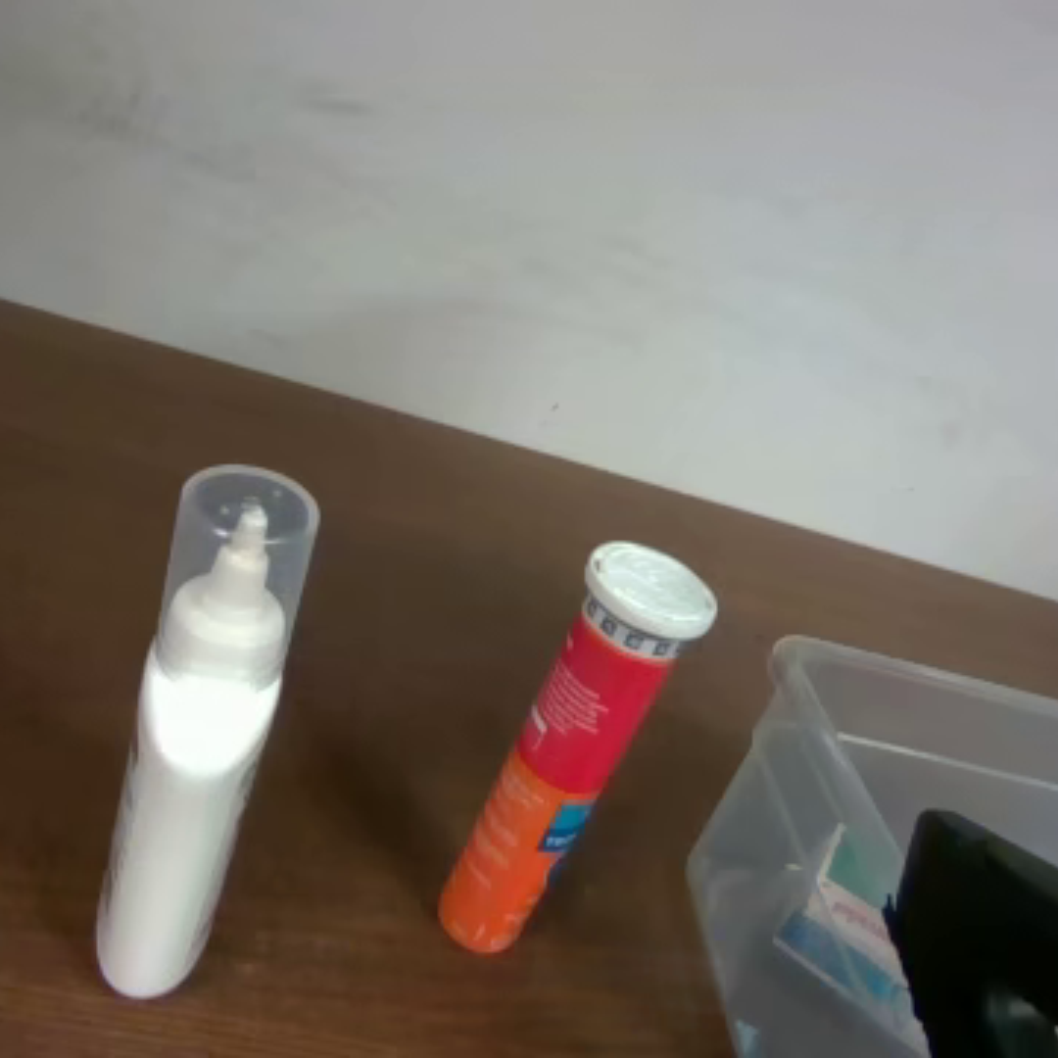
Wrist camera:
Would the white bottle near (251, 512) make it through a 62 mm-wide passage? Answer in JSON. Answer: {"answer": true}
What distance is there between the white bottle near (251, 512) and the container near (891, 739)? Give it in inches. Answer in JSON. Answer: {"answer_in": 9.6}
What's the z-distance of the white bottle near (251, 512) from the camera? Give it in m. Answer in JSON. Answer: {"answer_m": 0.202}
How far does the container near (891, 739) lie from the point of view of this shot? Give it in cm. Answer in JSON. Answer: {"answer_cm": 32.7}
